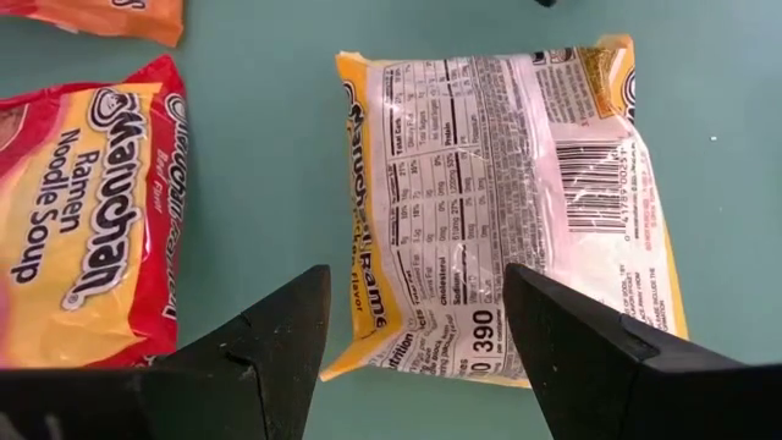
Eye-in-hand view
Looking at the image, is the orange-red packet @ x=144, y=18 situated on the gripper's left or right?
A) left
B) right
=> A
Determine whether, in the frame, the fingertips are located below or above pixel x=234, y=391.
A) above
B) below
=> A
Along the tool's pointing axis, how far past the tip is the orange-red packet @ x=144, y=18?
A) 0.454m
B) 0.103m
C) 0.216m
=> B
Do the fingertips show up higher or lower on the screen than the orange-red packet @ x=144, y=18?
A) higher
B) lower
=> B
